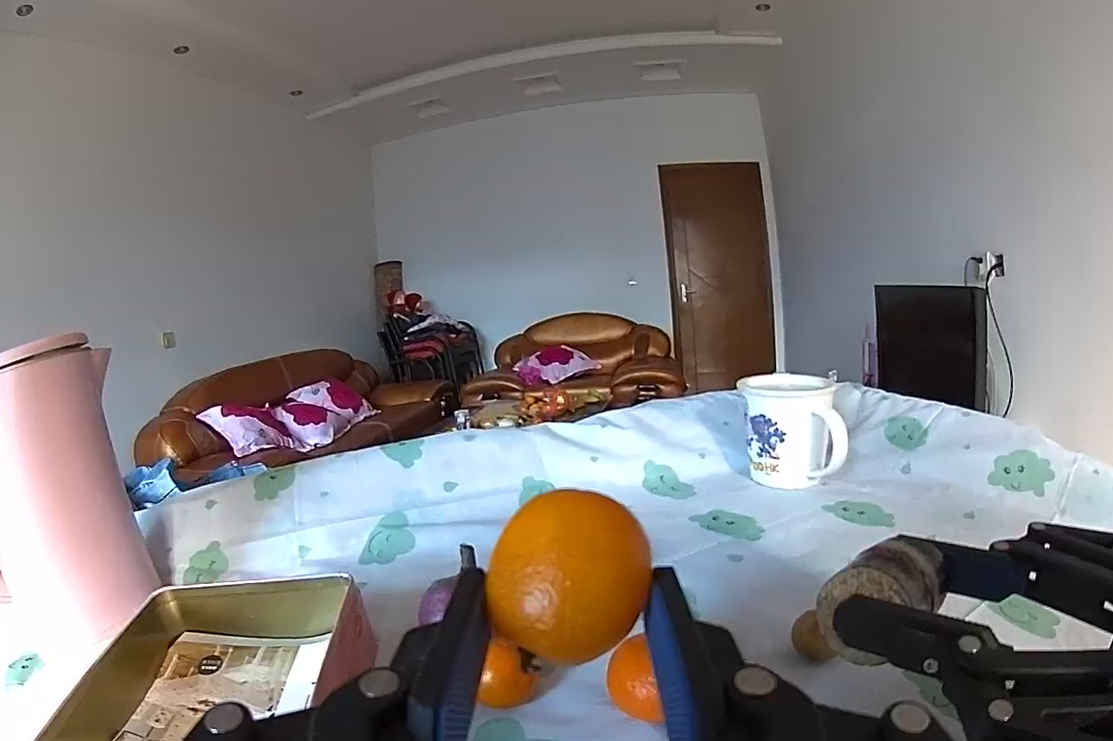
Grasp planning: width of the big orange? Tell me briefly.
=> For the big orange, the width is 0.033 metres.
Please tell me the depth of the big orange as seen from the camera. Tell me briefly.
=> From where the picture was taken, the big orange is about 0.101 metres away.
